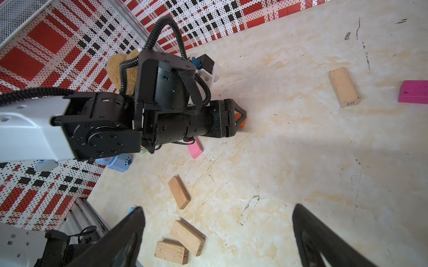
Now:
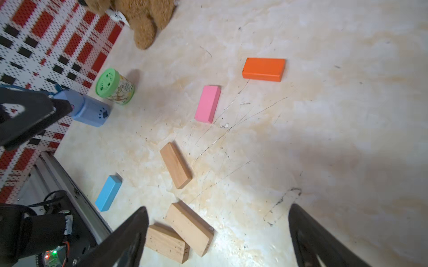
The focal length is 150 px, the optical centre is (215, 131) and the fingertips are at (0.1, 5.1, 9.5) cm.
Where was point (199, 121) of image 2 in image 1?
[195, 158]
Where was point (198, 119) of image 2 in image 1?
[194, 157]
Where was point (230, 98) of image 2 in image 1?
[214, 141]
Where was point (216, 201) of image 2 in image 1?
[206, 214]
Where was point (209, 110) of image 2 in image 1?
[201, 150]
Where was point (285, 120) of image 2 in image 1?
[248, 151]
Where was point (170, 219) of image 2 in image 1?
[174, 232]
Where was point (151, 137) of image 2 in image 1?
[162, 174]
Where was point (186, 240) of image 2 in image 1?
[185, 245]
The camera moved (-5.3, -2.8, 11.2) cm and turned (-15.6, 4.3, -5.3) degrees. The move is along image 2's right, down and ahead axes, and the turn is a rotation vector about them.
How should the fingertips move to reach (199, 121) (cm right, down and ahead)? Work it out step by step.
Same point in image 1: (195, 158)
Lens distortion: small
Corrected for the turn = (195, 158) rotated by (15.6, -4.3, 5.3) degrees = (183, 114)
Shift in x = 183 - 199 = -16 px
Pixels from centre = 183 - 215 = -32 px
Depth = (focal length * move right - pixels from centre * move ahead) / shift = (150 * (-5.3) - (-32) * 11.2) / (-16) = (-795 - (-358.4)) / (-16) = -436.6 / (-16) = 27.3 cm
Right of the camera ~ -2.8 cm
Down from the camera ~ -1.7 cm
Offset = (right, down, depth) - fingertips = (-2.8, -1.7, 27.3) - (0.1, 5.1, 9.5) = (-2.9, -6.8, 17.8) cm
Is that point where the fingertips would close? no
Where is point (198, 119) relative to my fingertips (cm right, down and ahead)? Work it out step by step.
Same point in image 1: (194, 157)
Lens distortion: small
Corrected for the turn = (194, 157) rotated by (15.6, -4.3, 5.3) degrees = (182, 113)
Shift in x = 182 - 198 = -16 px
Pixels from centre = 182 - 215 = -33 px
Depth = (focal length * move right - pixels from centre * move ahead) / shift = (150 * (-5.3) - (-33) * 11.2) / (-16) = (-795 - (-369.6)) / (-16) = -425.4 / (-16) = 26.6 cm
Right of the camera ~ -3.0 cm
Down from the camera ~ -1.9 cm
Offset = (right, down, depth) - fingertips = (-3.0, -1.9, 26.6) - (0.1, 5.1, 9.5) = (-3.1, -7.0, 17.1) cm
Is that point where the fingertips would close? no
